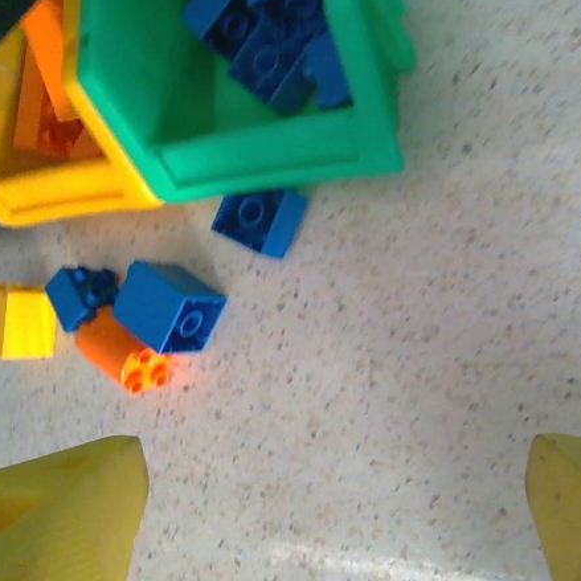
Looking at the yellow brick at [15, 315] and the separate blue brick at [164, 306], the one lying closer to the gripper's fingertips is the separate blue brick.
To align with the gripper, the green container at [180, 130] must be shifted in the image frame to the right.
